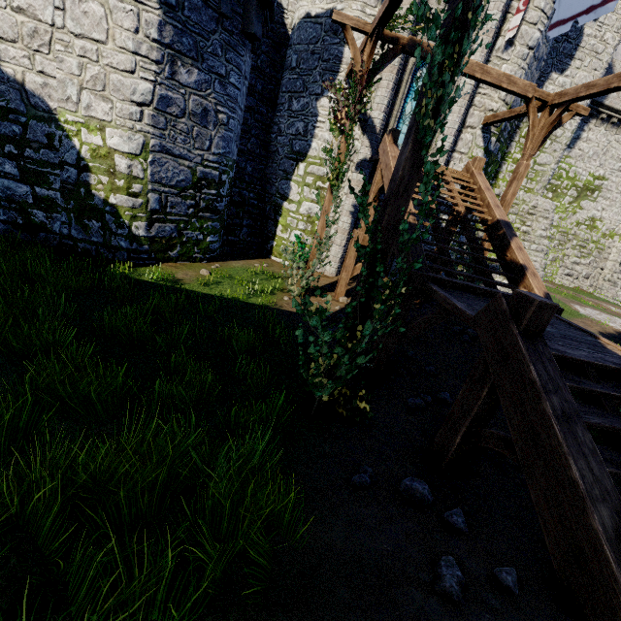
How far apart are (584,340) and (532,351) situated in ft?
9.19

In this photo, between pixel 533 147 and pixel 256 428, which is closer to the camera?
pixel 256 428

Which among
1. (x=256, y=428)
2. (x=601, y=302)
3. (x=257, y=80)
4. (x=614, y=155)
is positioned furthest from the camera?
(x=614, y=155)

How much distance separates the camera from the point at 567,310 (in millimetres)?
18250

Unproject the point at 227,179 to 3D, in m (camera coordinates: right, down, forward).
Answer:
(-3.03, -4.80, 11.33)

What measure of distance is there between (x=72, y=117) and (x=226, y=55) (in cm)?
460

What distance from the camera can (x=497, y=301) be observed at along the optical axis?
3.76m

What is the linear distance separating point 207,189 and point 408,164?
8393 millimetres

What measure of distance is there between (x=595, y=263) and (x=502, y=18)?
2563cm

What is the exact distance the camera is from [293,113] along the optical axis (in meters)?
12.9

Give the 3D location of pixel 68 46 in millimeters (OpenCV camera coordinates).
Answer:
(-5878, -6420, 7539)

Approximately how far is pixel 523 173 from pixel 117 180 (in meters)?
12.3

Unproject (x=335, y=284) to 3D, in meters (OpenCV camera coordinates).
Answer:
(1.03, -1.07, 12.95)

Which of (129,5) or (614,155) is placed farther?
(614,155)

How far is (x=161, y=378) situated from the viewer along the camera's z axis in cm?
513

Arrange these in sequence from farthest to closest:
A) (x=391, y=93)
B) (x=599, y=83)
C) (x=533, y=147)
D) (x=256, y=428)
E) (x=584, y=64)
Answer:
(x=584, y=64) > (x=391, y=93) > (x=533, y=147) > (x=599, y=83) > (x=256, y=428)

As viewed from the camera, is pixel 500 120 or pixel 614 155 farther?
pixel 614 155

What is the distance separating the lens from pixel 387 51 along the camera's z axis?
27.9ft

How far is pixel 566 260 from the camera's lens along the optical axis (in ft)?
88.8

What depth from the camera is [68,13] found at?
7.31 meters

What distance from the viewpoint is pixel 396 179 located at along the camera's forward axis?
3.98 m

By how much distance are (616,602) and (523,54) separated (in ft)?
53.3

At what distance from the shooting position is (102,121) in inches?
322
